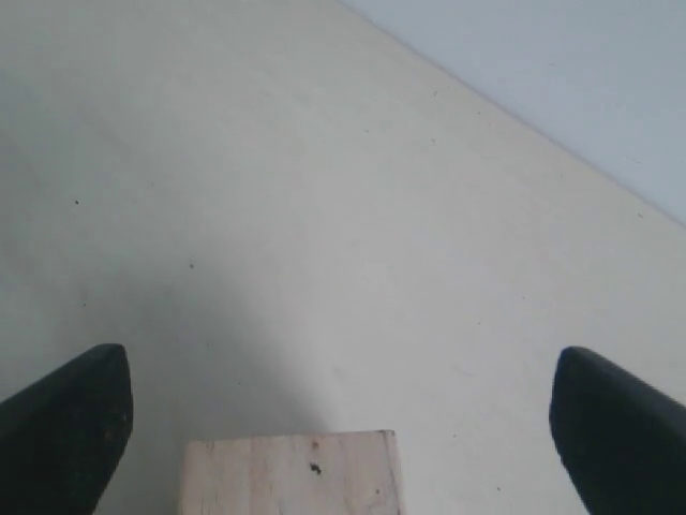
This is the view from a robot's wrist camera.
camera depth of point [387, 356]: 23.2 cm.
point [34, 489] distance from viewpoint: 8.5 cm.
relative depth point [488, 348] wrt point [650, 407]: 15.1 cm.
